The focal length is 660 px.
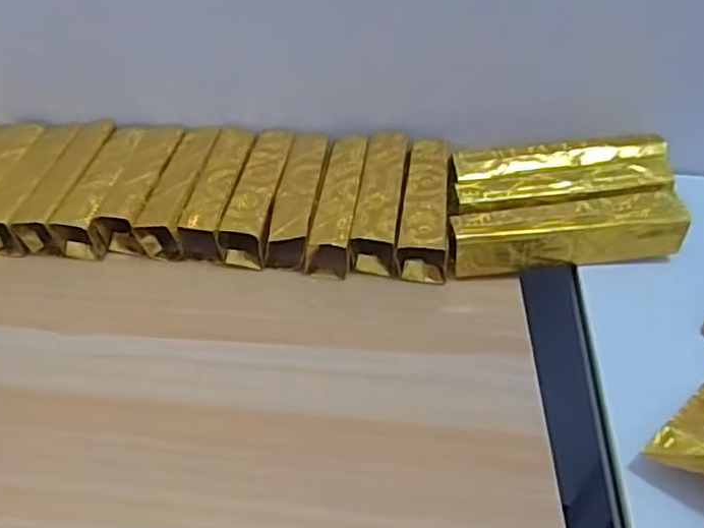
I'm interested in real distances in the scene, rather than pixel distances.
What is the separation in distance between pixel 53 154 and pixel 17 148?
3.3cm

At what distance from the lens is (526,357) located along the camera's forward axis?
39.7 centimetres

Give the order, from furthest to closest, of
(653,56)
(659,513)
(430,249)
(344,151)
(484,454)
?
1. (653,56)
2. (344,151)
3. (430,249)
4. (484,454)
5. (659,513)

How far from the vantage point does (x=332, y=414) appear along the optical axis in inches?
14.52

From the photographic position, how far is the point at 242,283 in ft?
1.430

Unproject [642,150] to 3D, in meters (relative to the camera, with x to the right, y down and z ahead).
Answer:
(0.184, -0.069, 0.489)

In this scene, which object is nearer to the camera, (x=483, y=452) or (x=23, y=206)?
(x=483, y=452)

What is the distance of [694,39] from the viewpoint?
87.8cm

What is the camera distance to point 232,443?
346 mm

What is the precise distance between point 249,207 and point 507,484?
0.778ft

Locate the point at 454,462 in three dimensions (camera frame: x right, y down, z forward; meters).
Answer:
(0.052, 0.106, 0.349)

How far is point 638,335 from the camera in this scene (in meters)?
0.405

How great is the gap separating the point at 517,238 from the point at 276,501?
0.221m

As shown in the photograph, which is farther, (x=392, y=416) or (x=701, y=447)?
(x=392, y=416)

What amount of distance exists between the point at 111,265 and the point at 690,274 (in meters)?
0.370

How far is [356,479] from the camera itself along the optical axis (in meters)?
0.339

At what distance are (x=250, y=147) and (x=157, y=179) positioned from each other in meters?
0.079

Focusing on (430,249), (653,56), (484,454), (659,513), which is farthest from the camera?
(653,56)

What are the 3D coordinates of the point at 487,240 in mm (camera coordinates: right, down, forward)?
(79, -11, 434)

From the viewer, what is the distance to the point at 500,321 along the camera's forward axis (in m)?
0.420

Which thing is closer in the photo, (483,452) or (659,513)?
(659,513)

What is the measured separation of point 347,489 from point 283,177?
9.25 inches

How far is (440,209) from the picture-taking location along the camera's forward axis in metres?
0.454
